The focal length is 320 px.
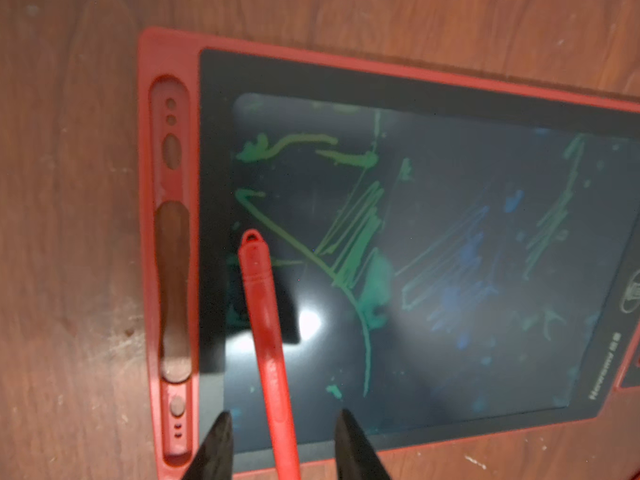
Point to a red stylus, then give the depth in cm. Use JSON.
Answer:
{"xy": [267, 351], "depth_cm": 9.9}

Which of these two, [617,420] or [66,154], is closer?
[66,154]

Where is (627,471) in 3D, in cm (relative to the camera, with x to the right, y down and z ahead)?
(18.7, 13.3, 21.6)

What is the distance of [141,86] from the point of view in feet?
0.26

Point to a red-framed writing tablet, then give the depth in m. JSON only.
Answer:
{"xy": [430, 80], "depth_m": 0.103}

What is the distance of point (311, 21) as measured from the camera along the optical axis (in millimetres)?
89

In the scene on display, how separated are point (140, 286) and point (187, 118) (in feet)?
0.17

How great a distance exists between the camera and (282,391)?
0.337 feet

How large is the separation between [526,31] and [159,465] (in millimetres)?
188

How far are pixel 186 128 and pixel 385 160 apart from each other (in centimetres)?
6.2

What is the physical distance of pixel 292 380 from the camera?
0.12 metres

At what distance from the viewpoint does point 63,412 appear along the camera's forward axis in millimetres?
99

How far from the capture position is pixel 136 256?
0.09 metres

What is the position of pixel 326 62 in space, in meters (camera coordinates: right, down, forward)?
(0.001, -0.048, 0.092)

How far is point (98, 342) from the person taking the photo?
0.316ft

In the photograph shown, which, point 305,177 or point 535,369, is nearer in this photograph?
point 305,177

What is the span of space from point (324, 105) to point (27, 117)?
80 millimetres

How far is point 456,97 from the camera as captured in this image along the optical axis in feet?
0.35

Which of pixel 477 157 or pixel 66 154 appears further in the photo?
pixel 477 157
